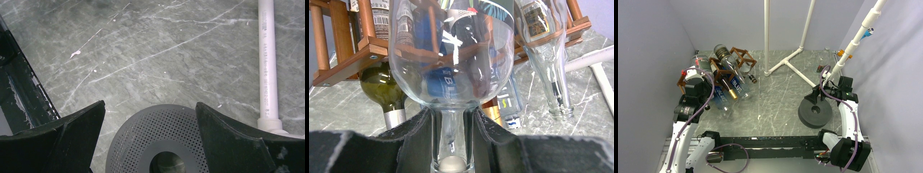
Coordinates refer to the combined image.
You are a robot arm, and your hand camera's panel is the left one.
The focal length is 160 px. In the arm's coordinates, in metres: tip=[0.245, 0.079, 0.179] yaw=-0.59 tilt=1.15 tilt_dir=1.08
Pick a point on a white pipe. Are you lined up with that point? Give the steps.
White pipe: at (268, 61)
Going straight down, the gripper lands at: (166, 115)
Error right in the picture ≈ 0.178 m
Error up in the picture ≈ 0.092 m
Picture right, in the arm's axes = (cos(yaw), sin(yaw)) = (cos(-0.59), sin(-0.59)) = (0.831, -0.556)
Picture up, in the arm's axes = (-sin(yaw), cos(yaw)) = (0.556, 0.831)
Move = error right * picture right + error up * picture up = 0.178 * (0.831, -0.556) + 0.092 * (0.556, 0.831) = (0.199, -0.023) m
New position = tip + move = (0.245, 0.079) + (0.199, -0.023) = (0.444, 0.056) m
Length of the move = sqrt(0.199^2 + (-0.023)^2) = 0.200 m
Lined up (within 0.02 m)? 0.200 >= 0.02, so no
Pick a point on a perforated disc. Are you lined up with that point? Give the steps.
Perforated disc: at (158, 137)
Going straight down, the gripper lands at: (166, 115)
Error right in the picture ≈ -0.014 m
Error up in the picture ≈ -0.033 m
Picture right, in the arm's axes = (cos(yaw), sin(yaw)) = (cos(-0.59), sin(-0.59)) = (0.831, -0.556)
Picture up, in the arm's axes = (-sin(yaw), cos(yaw)) = (0.556, 0.831)
Move = error right * picture right + error up * picture up = -0.014 * (0.831, -0.556) + (-0.033) * (0.556, 0.831) = (-0.030, -0.020) m
New position = tip + move = (0.245, 0.079) + (-0.030, -0.020) = (0.215, 0.059) m
Length of the move = sqrt((-0.030)^2 + (-0.020)^2) = 0.036 m
Lined up (within 0.02 m)? 0.036 >= 0.02, so no
